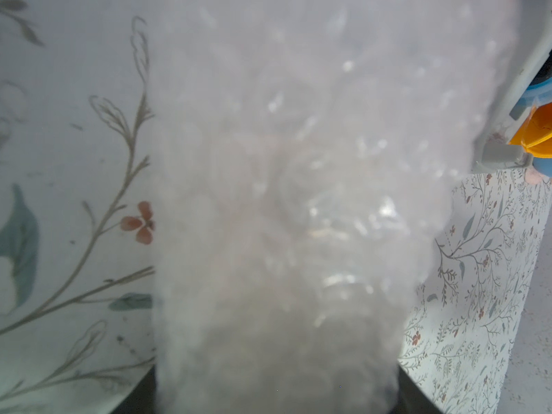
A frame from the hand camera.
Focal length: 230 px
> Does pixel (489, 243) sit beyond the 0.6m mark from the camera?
no
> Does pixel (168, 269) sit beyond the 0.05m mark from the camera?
yes
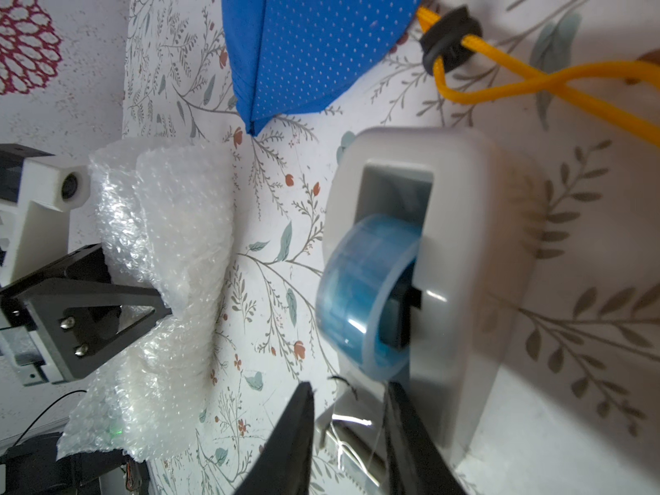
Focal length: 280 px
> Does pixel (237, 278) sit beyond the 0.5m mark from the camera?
no
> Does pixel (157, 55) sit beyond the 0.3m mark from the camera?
yes
